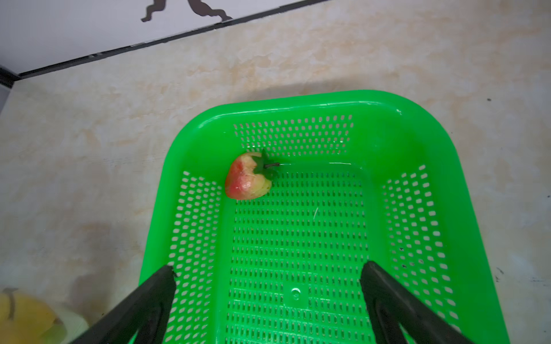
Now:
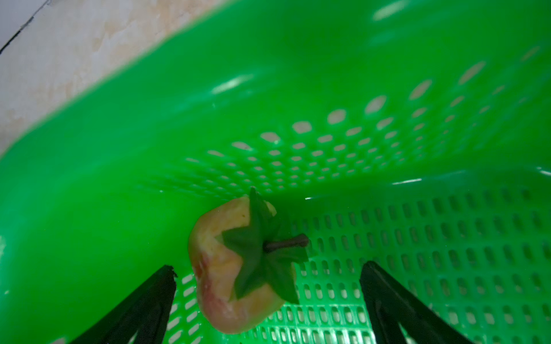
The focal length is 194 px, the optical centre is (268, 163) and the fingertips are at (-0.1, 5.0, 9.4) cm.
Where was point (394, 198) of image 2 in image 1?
[313, 169]
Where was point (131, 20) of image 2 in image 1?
[215, 69]
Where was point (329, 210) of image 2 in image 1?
[289, 171]
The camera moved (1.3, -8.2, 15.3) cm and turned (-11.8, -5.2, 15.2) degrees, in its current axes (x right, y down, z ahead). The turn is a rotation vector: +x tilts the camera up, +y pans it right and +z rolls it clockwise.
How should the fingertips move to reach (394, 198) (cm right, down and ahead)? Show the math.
Match in image 1: (313, 169)
Lens distortion: small
Corrected for the turn = (313, 169) rotated by (11.8, 5.2, -15.2) degrees = (328, 114)
Shift in y = 114 - 198 = -84 px
Pixels from centre = 114 - 163 = -49 px
Depth = (focal length * move down - pixels from centre * move ahead) / shift = (194 * (-8.2) - (-49) * 15.3) / (-84) = (-1590.8 - (-749.7)) / (-84) = -841.1 / (-84) = 10.0 cm
Right of the camera = (x - centre x) * depth / focal length = (394 - 268) * 10.0 / 194 = 6.5 cm
Down from the camera = (y - centre y) * depth / focal length = (198 - 163) * 10.0 / 194 = 1.8 cm
Offset = (right, down, depth) - fingertips = (6.5, 1.8, 10.0) - (-0.1, 5.0, 9.4) = (6.6, -3.2, 0.6) cm
Between the fingers? no
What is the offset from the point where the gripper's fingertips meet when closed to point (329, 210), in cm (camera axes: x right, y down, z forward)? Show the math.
Match in image 1: (289, 171)
Lens distortion: small
Corrected for the turn = (289, 171) rotated by (11.8, 5.2, -15.2) degrees = (303, 123)
Shift in y = 123 - 210 = -87 px
Pixels from centre = 123 - 163 = -40 px
Depth = (focal length * move down - pixels from centre * move ahead) / shift = (194 * (-8.2) - (-40) * 15.3) / (-87) = (-1590.8 - (-612)) / (-87) = -978.8 / (-87) = 11.3 cm
Right of the camera = (x - centre x) * depth / focal length = (329 - 268) * 11.3 / 194 = 3.6 cm
Down from the camera = (y - centre y) * depth / focal length = (210 - 163) * 11.3 / 194 = 2.7 cm
Offset = (right, down, depth) - fingertips = (3.6, 2.7, 11.3) - (-0.1, 5.0, 9.4) = (3.7, -2.3, 1.9) cm
Between the fingers? no
